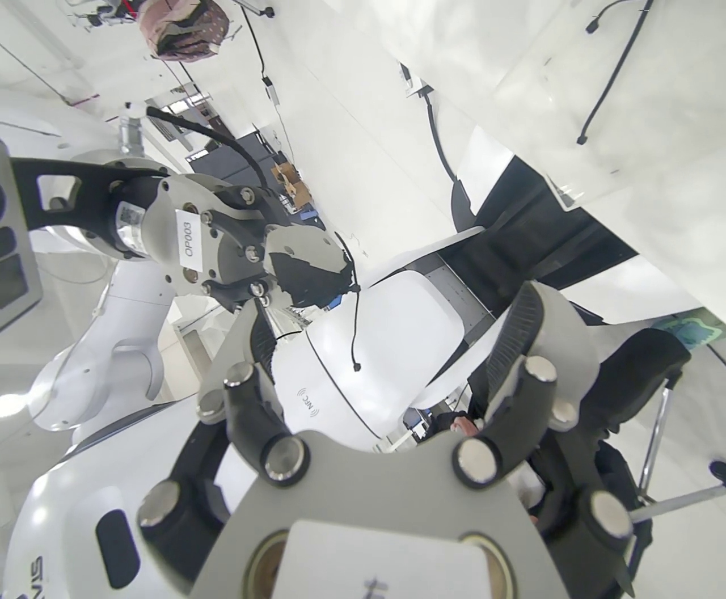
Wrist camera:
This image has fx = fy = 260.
the depth at point column 189, row 484 (centimetres)?

6.3 cm

the depth at point column 575, row 351 (centimetres)?

7.0 cm

the depth at point column 391, row 49 (centimetres)?

26.0 cm

the depth at point column 600, row 317 (centimetres)?

62.7 cm

the depth at point column 460, row 250 (centimetres)?

67.4 cm

the depth at point column 617, row 38 (centimetres)?

13.3 cm

Estimate the camera's range to point column 291, row 84. Measure in centimetres.

234.6 cm

how far between point column 189, row 484 and point column 460, row 250
Measure in centimetres.

67.3 cm

